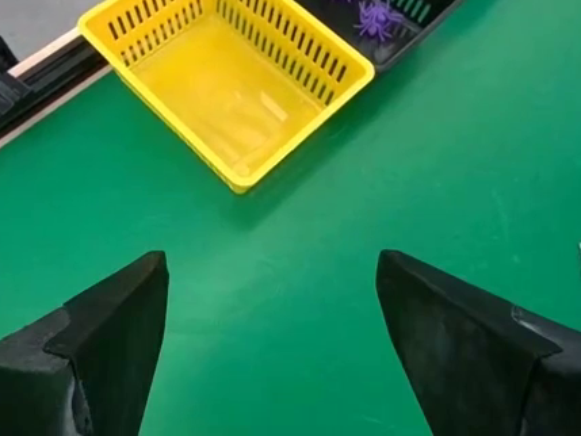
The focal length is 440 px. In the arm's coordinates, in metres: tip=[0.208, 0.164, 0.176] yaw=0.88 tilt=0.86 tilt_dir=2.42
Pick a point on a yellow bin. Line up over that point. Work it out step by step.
Yellow bin: at (229, 64)
Where the gripper would land: (239, 369)
Error right in the picture ≈ -0.009 m
Error up in the picture ≈ 0.202 m
Picture right, in the arm's axes = (cos(yaw), sin(yaw)) = (cos(0.88), sin(0.88)) = (0.637, 0.771)
Picture up, in the arm's axes = (-sin(yaw), cos(yaw)) = (-0.771, 0.637)
Move = error right × picture right + error up × picture up = -0.009 × (0.637, 0.771) + 0.202 × (-0.771, 0.637) = (-0.161, 0.122) m
New position = tip + move = (0.208, 0.164) + (-0.161, 0.122) = (0.047, 0.286) m
Distance to move = √((-0.161)² + 0.122²) = 0.202 m
Lined up before the move (within 0.02 m)? 0.202 ≥ 0.02, so no
